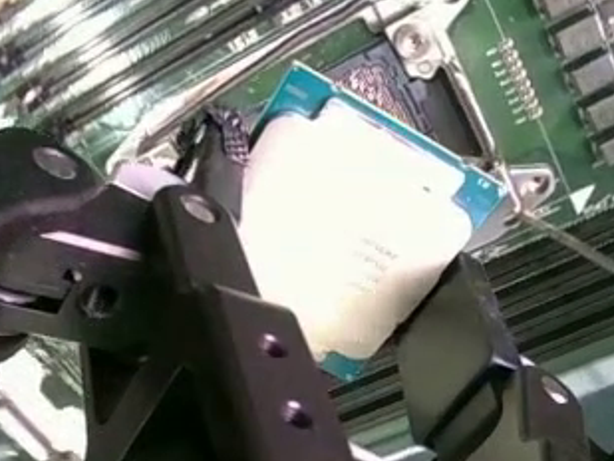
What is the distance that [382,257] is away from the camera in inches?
5.72

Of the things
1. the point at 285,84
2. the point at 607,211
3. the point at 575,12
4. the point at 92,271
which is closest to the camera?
the point at 92,271

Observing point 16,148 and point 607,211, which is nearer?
point 16,148

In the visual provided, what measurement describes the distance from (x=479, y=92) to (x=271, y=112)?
81 millimetres

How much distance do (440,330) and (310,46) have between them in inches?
3.32

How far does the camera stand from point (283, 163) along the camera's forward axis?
0.14 metres

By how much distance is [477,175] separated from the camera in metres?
0.14

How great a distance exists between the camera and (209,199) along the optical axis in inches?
4.53

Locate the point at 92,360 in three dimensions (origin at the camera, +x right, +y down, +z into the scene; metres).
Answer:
(-0.030, 0.018, 0.107)

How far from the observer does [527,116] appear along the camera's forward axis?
203mm

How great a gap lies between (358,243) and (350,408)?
0.373 feet

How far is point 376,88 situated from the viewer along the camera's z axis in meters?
0.20

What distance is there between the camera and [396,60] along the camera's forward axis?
0.19 meters

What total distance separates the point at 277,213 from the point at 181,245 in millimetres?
42

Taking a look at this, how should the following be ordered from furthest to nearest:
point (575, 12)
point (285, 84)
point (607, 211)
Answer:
point (607, 211) → point (575, 12) → point (285, 84)

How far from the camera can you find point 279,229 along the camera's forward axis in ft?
0.47

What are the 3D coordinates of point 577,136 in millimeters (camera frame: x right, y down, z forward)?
(69, -24, 205)

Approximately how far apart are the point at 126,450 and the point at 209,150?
5.9 cm

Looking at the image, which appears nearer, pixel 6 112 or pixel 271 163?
pixel 271 163

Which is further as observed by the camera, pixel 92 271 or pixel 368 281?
pixel 368 281

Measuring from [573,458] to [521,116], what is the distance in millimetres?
120

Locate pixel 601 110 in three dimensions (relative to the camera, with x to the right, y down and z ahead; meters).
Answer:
(0.071, -0.029, 0.195)

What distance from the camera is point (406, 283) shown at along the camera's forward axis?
148mm
